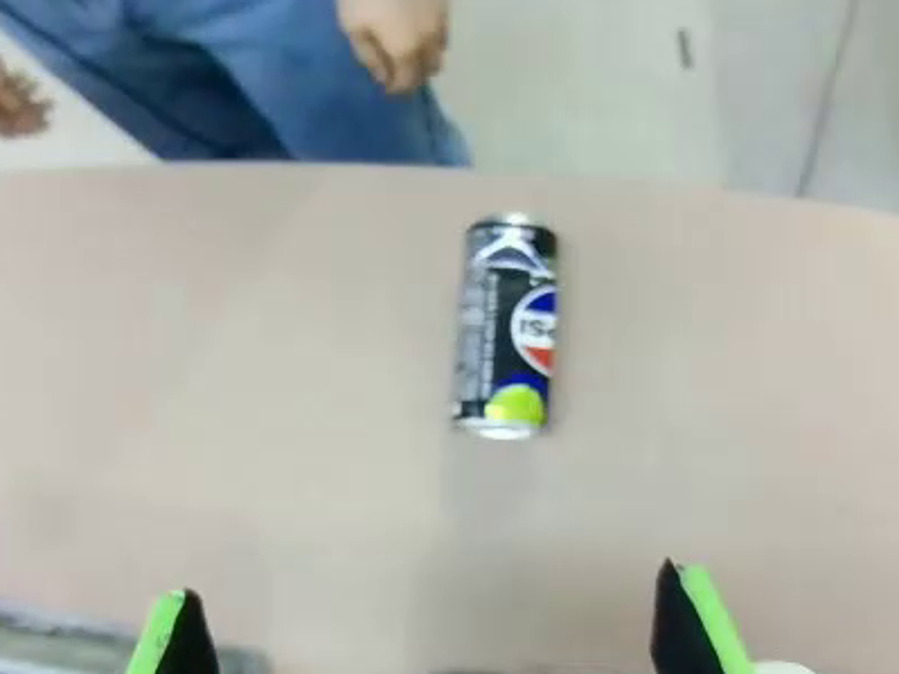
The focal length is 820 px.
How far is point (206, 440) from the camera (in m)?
0.485
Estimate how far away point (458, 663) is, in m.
0.441
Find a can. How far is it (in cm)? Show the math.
Pixel: (510, 255)
Edge pixels: (499, 438), (515, 216)
Apparent size = √((515 − 499)² + (438 − 216)²) = 223 px
Real size ≈ 11.7 cm
Distance from the camera = focal length × real size ÷ apparent size = 820 × 11.7 ÷ 223 = 43.0 cm
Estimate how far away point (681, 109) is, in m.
1.362
